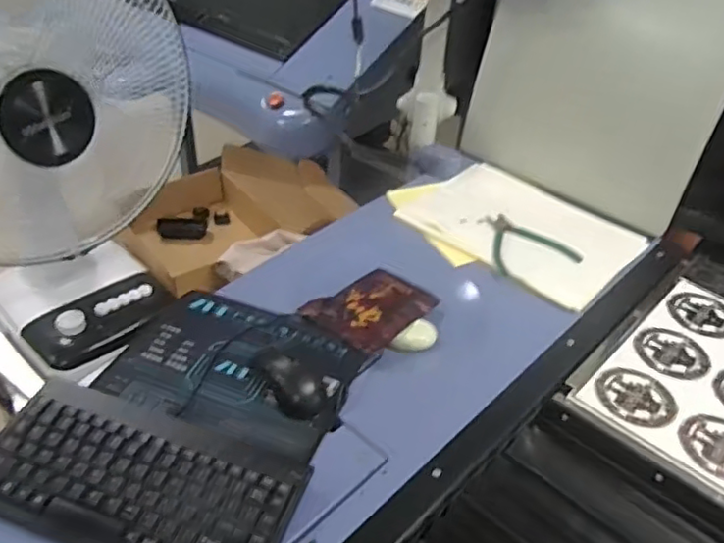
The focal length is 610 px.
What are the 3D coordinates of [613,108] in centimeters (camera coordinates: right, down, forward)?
(38.8, -24.4, 100.4)

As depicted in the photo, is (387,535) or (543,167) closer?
(387,535)

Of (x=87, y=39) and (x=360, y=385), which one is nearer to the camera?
(x=360, y=385)

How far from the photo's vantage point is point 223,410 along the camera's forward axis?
2.072ft

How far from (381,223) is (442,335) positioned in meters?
0.220

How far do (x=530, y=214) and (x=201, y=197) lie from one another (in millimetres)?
803

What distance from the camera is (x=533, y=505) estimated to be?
23.12 inches

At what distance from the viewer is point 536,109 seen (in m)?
1.055

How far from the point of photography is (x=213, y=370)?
674 mm

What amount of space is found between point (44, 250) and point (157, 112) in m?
0.287

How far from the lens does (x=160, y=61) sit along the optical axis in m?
0.994

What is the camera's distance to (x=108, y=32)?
3.055ft

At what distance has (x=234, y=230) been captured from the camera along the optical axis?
4.569ft

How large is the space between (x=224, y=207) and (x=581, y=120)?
2.571 ft

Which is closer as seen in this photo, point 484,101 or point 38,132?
point 38,132

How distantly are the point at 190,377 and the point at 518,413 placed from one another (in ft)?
1.201

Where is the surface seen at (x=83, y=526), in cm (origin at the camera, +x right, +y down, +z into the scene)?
(-24.1, 22.2, 49.7)

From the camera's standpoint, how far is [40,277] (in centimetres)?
107.2

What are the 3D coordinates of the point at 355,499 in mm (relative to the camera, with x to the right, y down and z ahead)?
(-7, 220, 564)

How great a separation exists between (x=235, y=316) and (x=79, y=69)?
1.525 ft

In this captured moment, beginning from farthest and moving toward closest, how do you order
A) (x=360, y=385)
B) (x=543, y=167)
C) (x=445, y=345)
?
(x=543, y=167), (x=445, y=345), (x=360, y=385)

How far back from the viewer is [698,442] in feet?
2.147

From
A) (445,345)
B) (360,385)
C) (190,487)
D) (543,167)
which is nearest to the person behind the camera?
(190,487)
